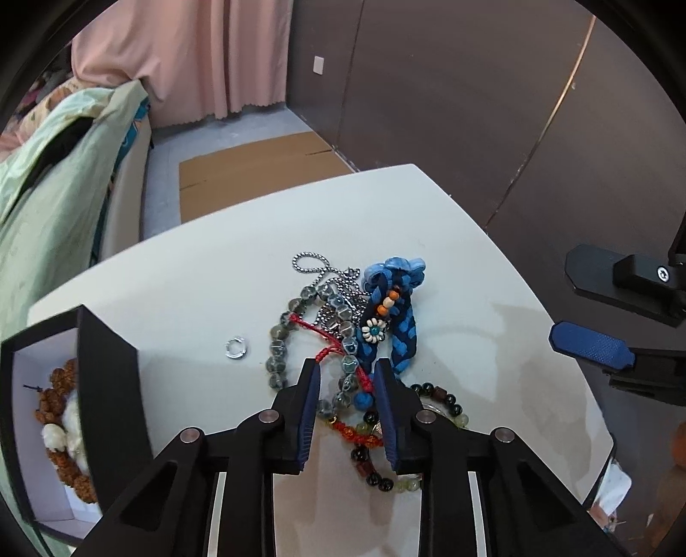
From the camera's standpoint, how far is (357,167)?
95.0 centimetres

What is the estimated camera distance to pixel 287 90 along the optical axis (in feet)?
3.902

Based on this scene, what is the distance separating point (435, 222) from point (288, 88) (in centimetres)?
155.2

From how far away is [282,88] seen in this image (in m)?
1.121

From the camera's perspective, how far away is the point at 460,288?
0.179 m

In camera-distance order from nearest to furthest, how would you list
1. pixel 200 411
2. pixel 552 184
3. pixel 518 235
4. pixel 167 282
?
1. pixel 200 411
2. pixel 167 282
3. pixel 552 184
4. pixel 518 235

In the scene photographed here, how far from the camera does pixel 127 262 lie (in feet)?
0.506

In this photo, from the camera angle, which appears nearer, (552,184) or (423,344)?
(423,344)

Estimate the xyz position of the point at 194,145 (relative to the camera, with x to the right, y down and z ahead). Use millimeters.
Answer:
(-750, -761, 1002)

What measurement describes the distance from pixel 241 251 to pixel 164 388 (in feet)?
0.343

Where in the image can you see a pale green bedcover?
(47, 180)

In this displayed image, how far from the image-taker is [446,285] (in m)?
0.178

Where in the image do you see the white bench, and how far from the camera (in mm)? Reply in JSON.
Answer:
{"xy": [450, 240], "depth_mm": 201}

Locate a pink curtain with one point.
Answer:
[206,55]

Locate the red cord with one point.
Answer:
[332, 348]

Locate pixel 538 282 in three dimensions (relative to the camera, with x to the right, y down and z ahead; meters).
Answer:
(0.432, -0.035, 0.474)

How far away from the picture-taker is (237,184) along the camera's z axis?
33.90 inches

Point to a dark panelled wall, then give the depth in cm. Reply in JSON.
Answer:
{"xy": [450, 85], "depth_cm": 44.8}

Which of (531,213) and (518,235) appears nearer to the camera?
(531,213)

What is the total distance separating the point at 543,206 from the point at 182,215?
103.8cm

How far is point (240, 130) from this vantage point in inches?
43.08

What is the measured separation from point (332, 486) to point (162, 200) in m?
1.077

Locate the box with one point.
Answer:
(107, 364)
